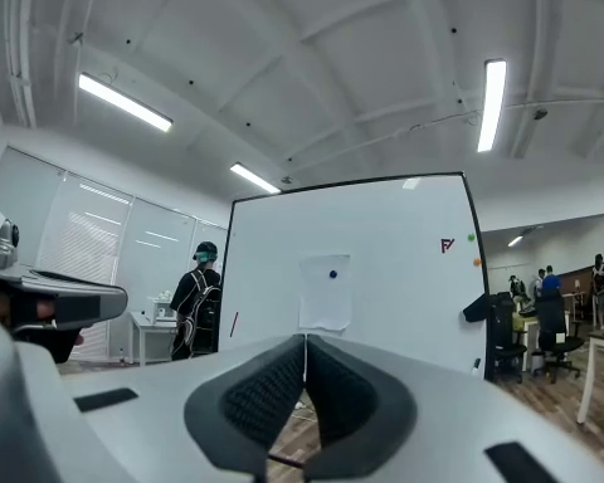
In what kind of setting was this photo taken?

The photo was taken indoors, in what looks like an office or workshop space with a wood-look floor.

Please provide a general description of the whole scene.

A gripper with dark, textured fingers is in the foreground, facing a large board with a dark frame. A person wearing a cap and dark clothing with straps stands to the left of the board, near a white table and glass panels. Further people, desks and office chairs are visible in the background on the right, beneath a white ceiling with long light fixtures.

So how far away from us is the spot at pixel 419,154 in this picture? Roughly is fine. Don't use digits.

three hundred twenty centimetres

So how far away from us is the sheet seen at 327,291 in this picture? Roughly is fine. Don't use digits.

seventy-eight centimetres

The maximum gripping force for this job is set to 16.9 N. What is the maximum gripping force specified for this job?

16.9 N

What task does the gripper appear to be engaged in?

Possibly approaching a whiteboard

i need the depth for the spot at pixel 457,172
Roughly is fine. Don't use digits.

seventy-one centimetres

